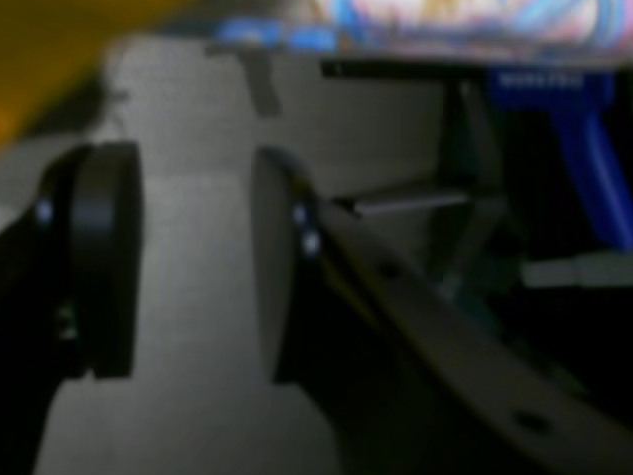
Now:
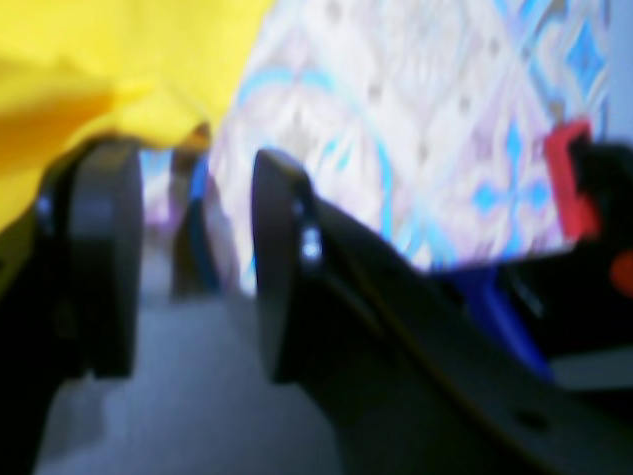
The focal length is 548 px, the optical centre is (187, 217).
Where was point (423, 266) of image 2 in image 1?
[587, 22]
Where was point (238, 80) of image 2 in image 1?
out of view
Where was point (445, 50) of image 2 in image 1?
out of view
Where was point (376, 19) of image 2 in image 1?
out of view
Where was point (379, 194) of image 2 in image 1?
out of view
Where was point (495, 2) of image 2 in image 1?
out of view
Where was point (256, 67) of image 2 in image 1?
out of view
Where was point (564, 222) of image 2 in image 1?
out of view
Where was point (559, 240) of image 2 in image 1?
out of view
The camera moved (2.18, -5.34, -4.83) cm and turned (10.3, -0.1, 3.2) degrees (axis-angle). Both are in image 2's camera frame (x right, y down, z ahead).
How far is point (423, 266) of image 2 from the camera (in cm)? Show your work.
Match in image 1: (587, 22)
Lens distortion: small
Corrected for the turn = (587, 22) rotated by (-10.3, 0.1, -3.2) degrees = (561, 107)
Shift in y = 107 - 266 = -159 px
Pixels from centre = 107 - 217 = -110 px
Depth = (focal length · move down - pixels from centre · move ahead) / shift = (548 · (-5.34) - (-110) · (-4.83)) / (-159) = (-2926.32 - 531.3) / (-159) = -3457.62 / (-159) = 21.7 cm
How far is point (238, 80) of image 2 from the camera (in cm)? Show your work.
Match in image 1: out of view, so can't triangulate
Estimated depth ≈ 16.8 cm
